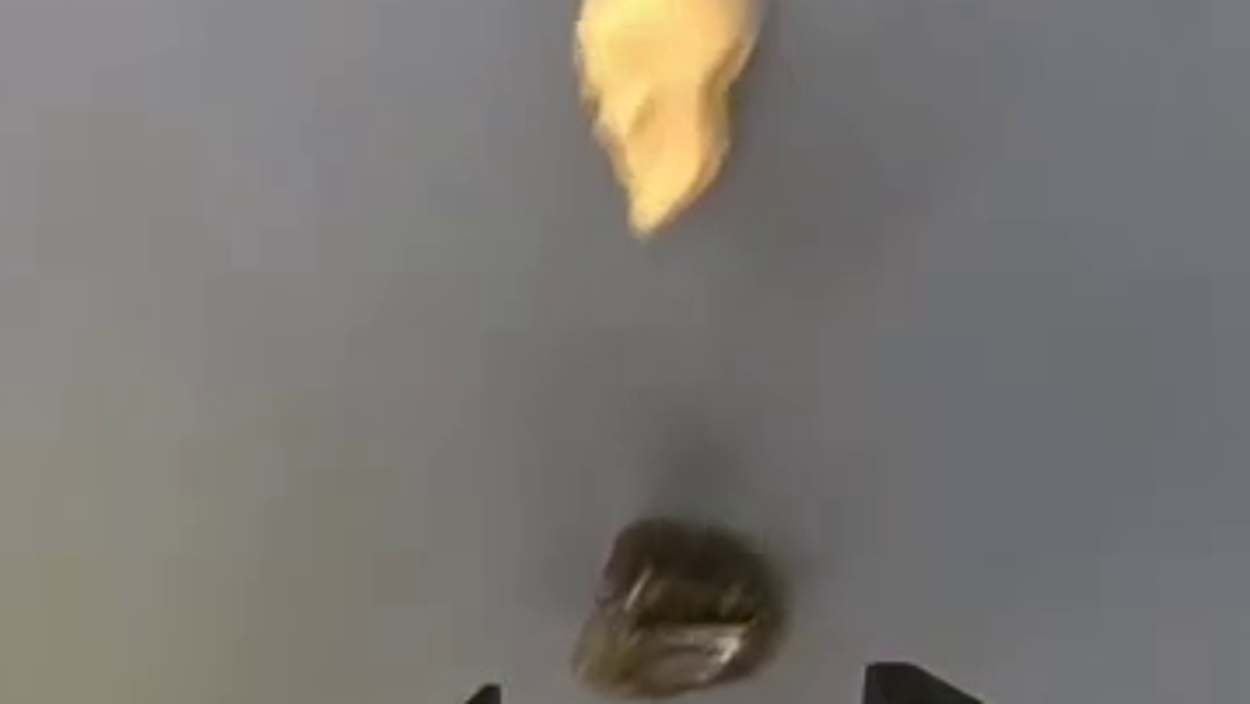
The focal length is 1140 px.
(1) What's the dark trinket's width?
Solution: Roughly 20 millimeters.
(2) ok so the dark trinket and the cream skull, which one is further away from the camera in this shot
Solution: The dark trinket sits farther back.
